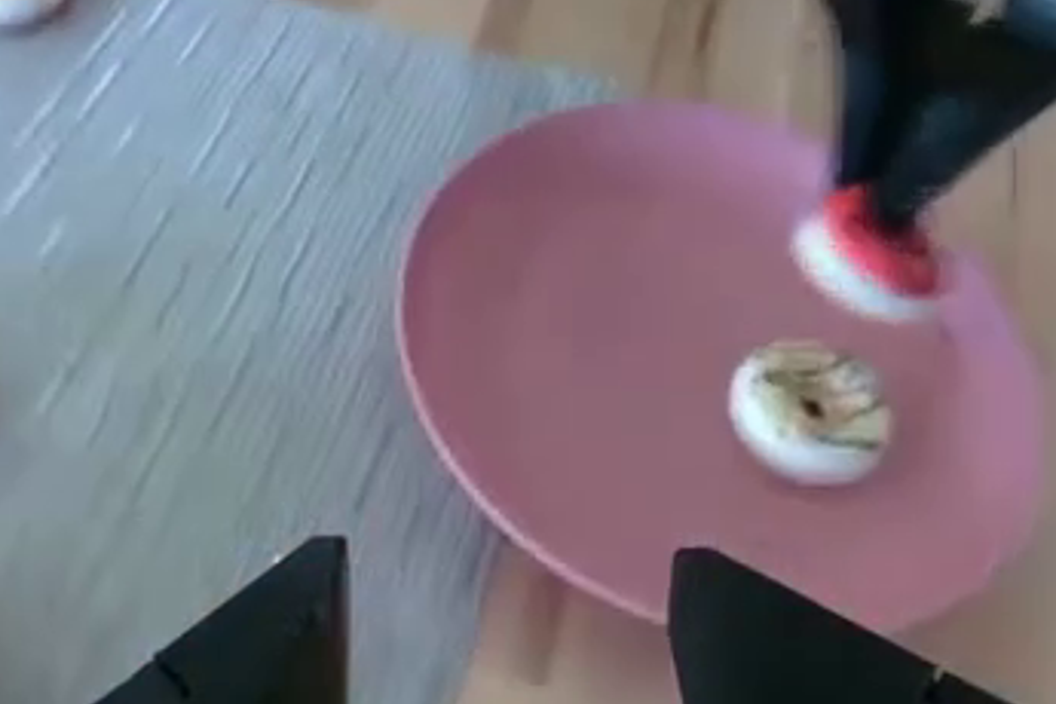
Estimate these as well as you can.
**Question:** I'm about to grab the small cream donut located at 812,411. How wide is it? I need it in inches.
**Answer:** about 1.9 in

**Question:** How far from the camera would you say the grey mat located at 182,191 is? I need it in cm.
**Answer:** about 34.6 cm

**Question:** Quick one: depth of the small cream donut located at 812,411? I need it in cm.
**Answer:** about 29.3 cm

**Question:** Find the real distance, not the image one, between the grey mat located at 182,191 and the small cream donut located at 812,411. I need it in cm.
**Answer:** about 22.1 cm

